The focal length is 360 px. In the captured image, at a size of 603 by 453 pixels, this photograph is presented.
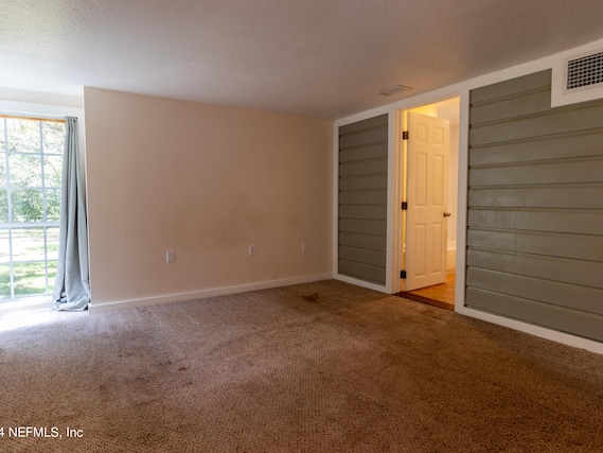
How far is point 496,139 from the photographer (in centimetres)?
316

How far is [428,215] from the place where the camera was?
451cm

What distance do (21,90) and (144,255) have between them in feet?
6.99

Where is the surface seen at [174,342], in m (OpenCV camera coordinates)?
(-1.02, 0.93, 2.89)

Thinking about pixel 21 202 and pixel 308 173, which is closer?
pixel 21 202

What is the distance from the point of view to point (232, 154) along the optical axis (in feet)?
14.4

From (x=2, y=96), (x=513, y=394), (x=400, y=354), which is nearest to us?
(x=513, y=394)

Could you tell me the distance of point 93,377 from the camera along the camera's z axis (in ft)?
7.63

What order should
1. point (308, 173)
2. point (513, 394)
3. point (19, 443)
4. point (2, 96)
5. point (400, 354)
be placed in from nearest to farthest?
point (19, 443) < point (513, 394) < point (400, 354) < point (2, 96) < point (308, 173)

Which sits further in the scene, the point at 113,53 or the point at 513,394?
the point at 113,53

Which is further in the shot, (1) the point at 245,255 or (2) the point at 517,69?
(1) the point at 245,255

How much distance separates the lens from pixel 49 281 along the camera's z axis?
13.7 feet

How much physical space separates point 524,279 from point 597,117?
1.34m

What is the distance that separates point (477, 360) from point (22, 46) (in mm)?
4003

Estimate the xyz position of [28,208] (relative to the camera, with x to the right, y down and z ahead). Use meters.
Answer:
(-3.03, -0.20, 3.99)

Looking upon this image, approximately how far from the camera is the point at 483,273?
3.31 m

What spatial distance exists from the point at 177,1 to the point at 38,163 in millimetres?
3030

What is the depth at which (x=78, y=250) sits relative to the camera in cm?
401

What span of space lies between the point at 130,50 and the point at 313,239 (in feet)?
10.4

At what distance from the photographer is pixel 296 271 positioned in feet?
16.2

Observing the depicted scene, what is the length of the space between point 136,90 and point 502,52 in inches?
133

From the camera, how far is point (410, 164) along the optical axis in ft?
14.0

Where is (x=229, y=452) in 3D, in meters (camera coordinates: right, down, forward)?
(-0.32, 1.02, 1.62)
